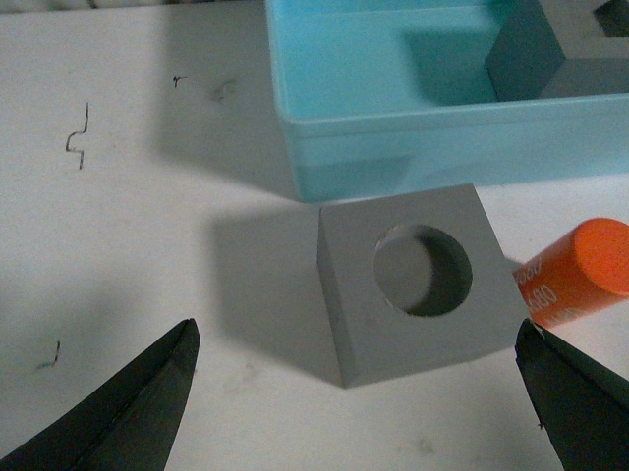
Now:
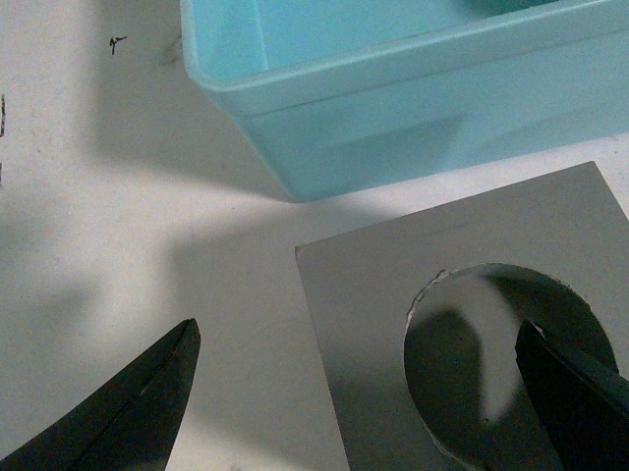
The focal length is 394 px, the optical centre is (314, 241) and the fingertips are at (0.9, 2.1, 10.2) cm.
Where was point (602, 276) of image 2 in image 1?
[470, 234]
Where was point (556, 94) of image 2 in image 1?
[464, 152]
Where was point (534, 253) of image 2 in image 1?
[439, 220]
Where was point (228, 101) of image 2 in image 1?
[295, 129]
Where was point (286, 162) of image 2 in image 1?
[308, 170]
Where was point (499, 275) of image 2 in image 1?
[423, 236]
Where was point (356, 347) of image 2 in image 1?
[350, 255]
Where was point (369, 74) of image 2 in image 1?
[368, 125]
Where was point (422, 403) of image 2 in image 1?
[380, 285]
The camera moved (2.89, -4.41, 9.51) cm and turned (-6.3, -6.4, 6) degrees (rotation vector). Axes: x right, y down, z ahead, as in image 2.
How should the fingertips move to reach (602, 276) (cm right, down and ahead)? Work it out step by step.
In image 1: (470, 234)
Lens distortion: small
Corrected for the turn = (470, 234) rotated by (6.3, 6.4, -6) degrees = (521, 169)
Shift in y = 169 - 276 = -107 px
Pixels from centre = 169 - 241 = -72 px
Depth = (focal length * move down - pixels from centre * move ahead) / shift = (394 * (-4.41) - (-72) * 9.51) / (-107) = (-1737.54 - (-684.72)) / (-107) = -1052.82 / (-107) = 9.8 cm
Right of the camera: about 7.3 cm
Down from the camera: about 0.9 cm
Offset = (right, down, depth) - fingertips = (7.3, 0.9, 9.8) - (0.9, 2.1, 10.2) = (6.4, -1.2, -0.4) cm
Between the fingers? no
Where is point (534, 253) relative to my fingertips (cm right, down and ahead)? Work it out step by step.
In image 1: (439, 220)
Lens distortion: small
Corrected for the turn = (439, 220) rotated by (6.3, 6.4, -6) degrees = (486, 158)
Shift in y = 158 - 253 = -95 px
Pixels from centre = 158 - 241 = -83 px
Depth = (focal length * move down - pixels from centre * move ahead) / shift = (394 * (-4.41) - (-83) * 9.51) / (-95) = (-1737.54 - (-789.33)) / (-95) = -948.21 / (-95) = 10.0 cm
Right of the camera = (x - centre x) * depth / focal length = (534 - 314) * 10.0 / 394 = 5.6 cm
Down from the camera = (y - centre y) * depth / focal length = (253 - 241) * 10.0 / 394 = 0.3 cm
Offset = (right, down, depth) - fingertips = (5.6, 0.3, 10.0) - (0.9, 2.1, 10.2) = (4.7, -1.8, -0.2) cm
Between the fingers? maybe
